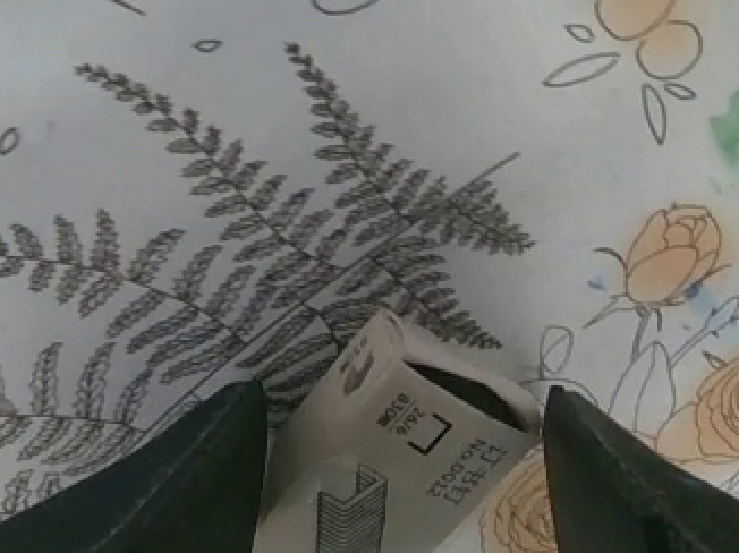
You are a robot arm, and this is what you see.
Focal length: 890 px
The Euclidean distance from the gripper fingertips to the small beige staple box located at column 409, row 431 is 0.5 in.
